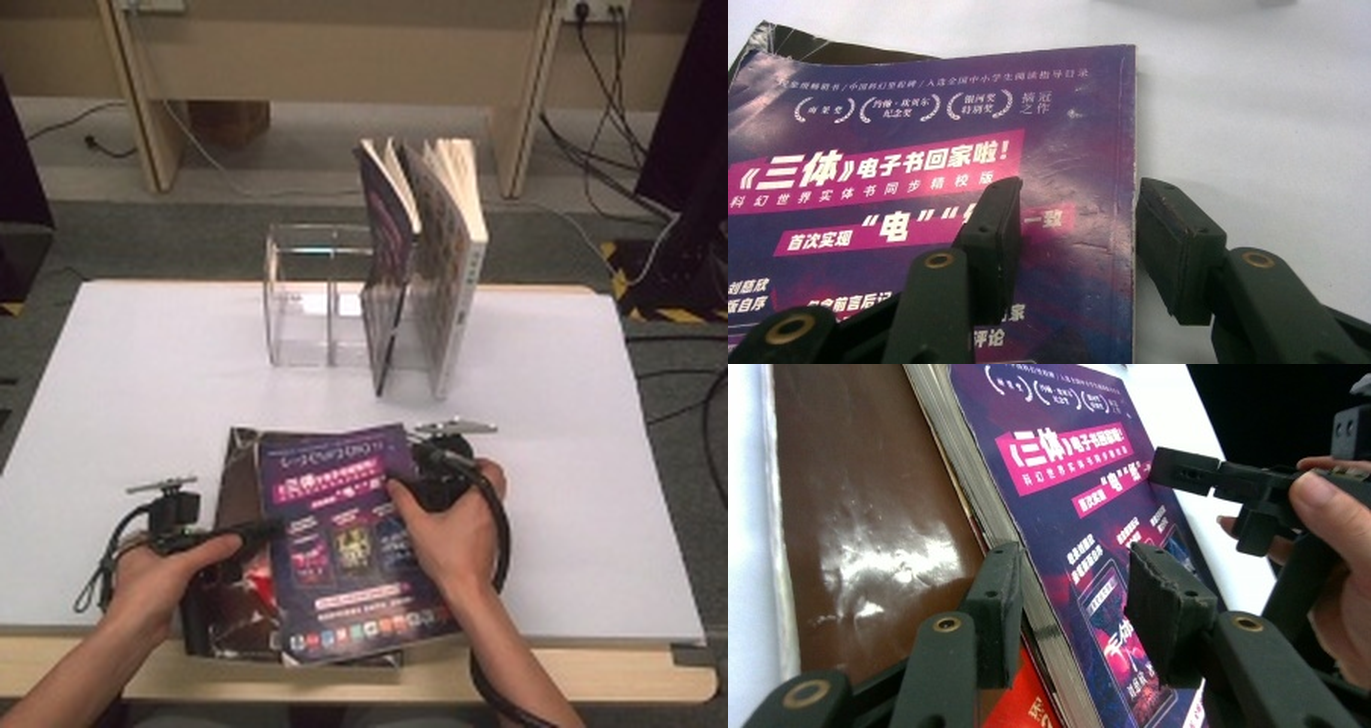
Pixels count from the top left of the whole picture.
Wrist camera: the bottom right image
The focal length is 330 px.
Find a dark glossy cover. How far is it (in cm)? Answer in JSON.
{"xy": [872, 507], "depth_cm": 9.8}
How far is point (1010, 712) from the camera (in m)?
0.11
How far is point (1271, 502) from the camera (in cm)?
17.3
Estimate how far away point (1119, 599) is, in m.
0.16
